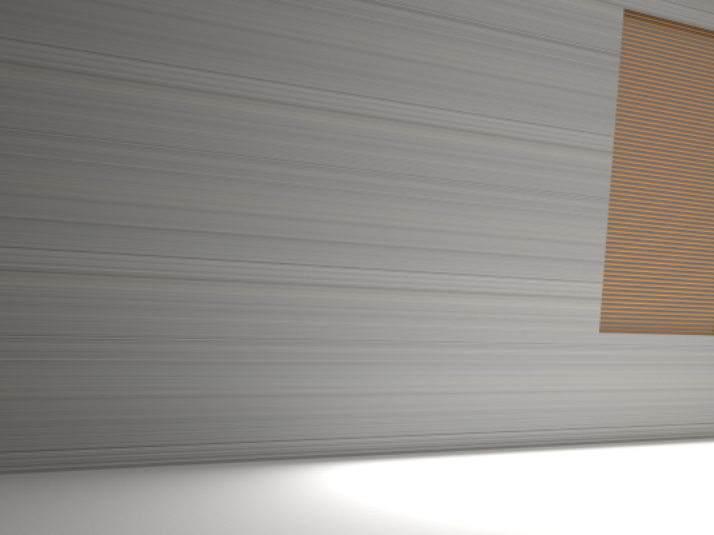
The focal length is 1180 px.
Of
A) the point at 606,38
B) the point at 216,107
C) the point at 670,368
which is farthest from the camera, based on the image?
the point at 670,368

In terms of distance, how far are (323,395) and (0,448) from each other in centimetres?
159

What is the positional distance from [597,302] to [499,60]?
61.7 inches

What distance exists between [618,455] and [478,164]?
184 cm

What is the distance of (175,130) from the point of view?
5422 millimetres

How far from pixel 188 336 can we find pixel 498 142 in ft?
6.79

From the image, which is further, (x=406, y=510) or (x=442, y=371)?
(x=442, y=371)

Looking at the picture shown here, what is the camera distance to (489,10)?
6355mm

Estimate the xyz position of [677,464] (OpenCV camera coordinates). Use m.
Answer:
(1.77, 1.09, 6.45)

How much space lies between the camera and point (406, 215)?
20.1 ft

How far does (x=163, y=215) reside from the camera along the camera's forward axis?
213 inches

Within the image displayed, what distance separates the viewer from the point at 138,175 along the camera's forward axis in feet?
17.5

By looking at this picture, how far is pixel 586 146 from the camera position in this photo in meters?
6.80

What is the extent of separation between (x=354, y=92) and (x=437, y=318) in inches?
50.6

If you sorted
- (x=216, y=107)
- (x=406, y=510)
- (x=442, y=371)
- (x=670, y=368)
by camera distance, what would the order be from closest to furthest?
(x=406, y=510) < (x=216, y=107) < (x=442, y=371) < (x=670, y=368)

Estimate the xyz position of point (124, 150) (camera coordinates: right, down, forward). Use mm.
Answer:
(-1029, -523, 5298)

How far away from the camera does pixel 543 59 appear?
21.6ft

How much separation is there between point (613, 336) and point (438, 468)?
5.60 ft

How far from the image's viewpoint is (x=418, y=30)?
6110mm

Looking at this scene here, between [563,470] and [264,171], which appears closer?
[264,171]

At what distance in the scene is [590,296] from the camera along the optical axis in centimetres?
689

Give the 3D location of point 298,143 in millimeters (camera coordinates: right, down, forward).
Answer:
(-284, -607, 5770)

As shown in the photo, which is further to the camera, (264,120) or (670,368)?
(670,368)
